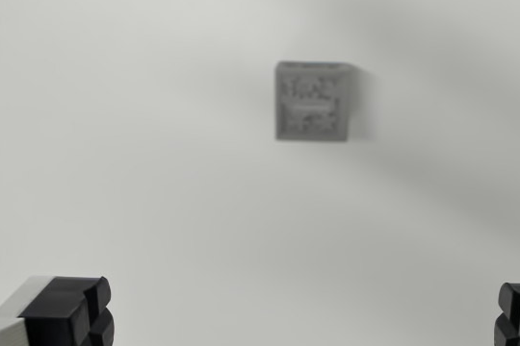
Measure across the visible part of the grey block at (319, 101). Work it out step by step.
True size ~ 5.3 cm
Edge pixels: (277, 100), (348, 102)
Size in the image = sqrt((348 - 277)**2 + (102 - 100)**2) = 71 px
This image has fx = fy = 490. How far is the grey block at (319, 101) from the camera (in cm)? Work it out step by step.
Depth = focal length * true size / size in the image = 490 * 5.3 / 71 = 36.6 cm
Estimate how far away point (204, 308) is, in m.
0.467
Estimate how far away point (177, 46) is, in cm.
40.1
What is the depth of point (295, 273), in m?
0.456
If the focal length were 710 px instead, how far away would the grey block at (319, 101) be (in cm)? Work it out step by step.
Depth = focal length * true size / size in the image = 710 * 5.3 / 71 = 53.0 cm
